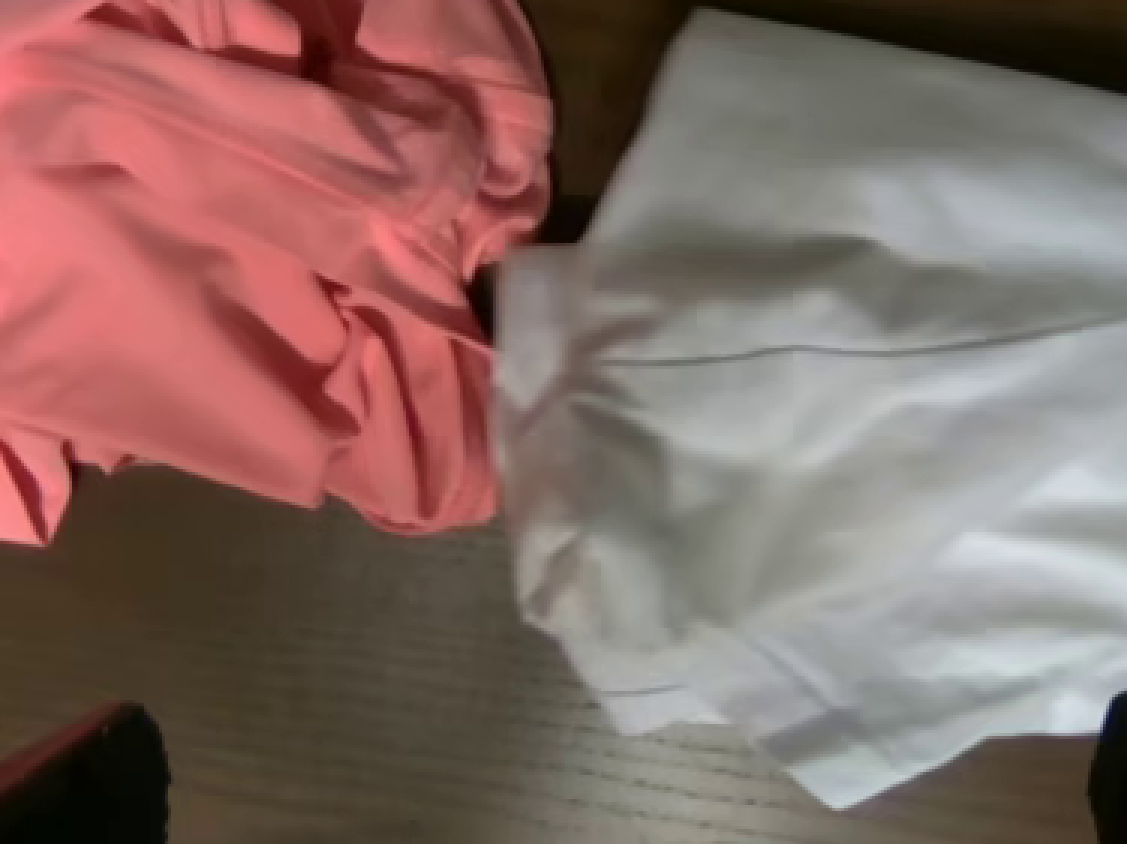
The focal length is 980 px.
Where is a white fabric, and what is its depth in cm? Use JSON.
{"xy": [1032, 382], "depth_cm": 21.6}
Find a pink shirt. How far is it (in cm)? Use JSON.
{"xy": [91, 232], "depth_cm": 21.2}
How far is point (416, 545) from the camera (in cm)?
27.3
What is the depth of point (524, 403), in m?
0.22
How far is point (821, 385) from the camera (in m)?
0.21
